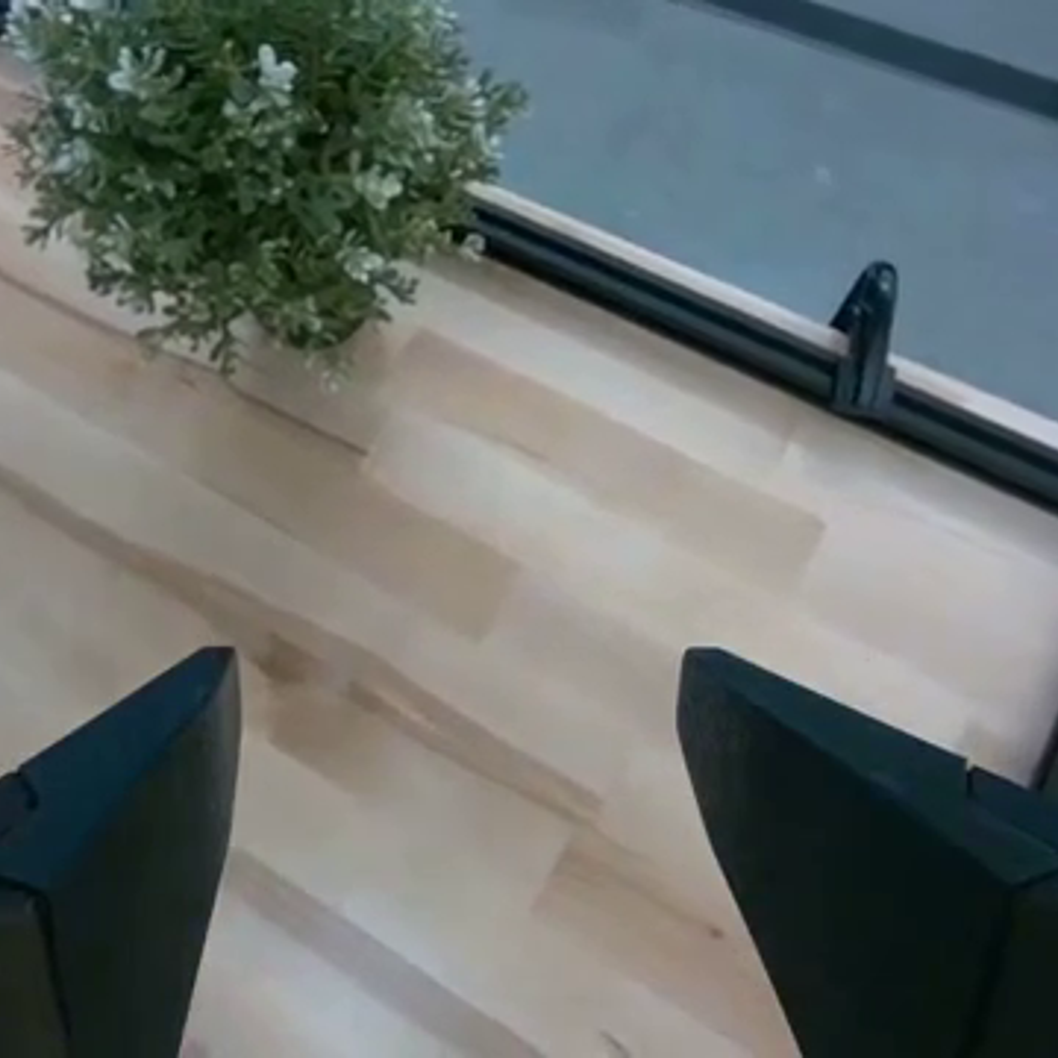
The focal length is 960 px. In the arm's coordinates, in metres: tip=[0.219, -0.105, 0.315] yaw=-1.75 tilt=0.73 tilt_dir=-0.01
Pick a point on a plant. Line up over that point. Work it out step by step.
Plant: pixel (254, 136)
Where the gripper would land: (532, 835)
Offset right in the image ≈ -0.081 m
Offset up in the image ≈ 0.221 m
Image right, in the arm's axes = (cos(yaw), sin(yaw)) = (cos(-1.75), sin(-1.75)) = (-0.178, -0.984)
Image up, in the arm's axes = (-sin(yaw), cos(yaw)) = (0.984, -0.178)
Move = offset right × image right + offset up × image up = -0.081 × (-0.178, -0.984) + 0.221 × (0.984, -0.178) = (0.232, 0.040) m
Target = tip + move = (0.219, -0.105) + (0.232, 0.040) = (0.451, -0.065) m
Length of the move = √(0.232² + 0.040²) = 0.235 m
Already lined up (within 0.02 m)? 0.235 ≥ 0.02, so no
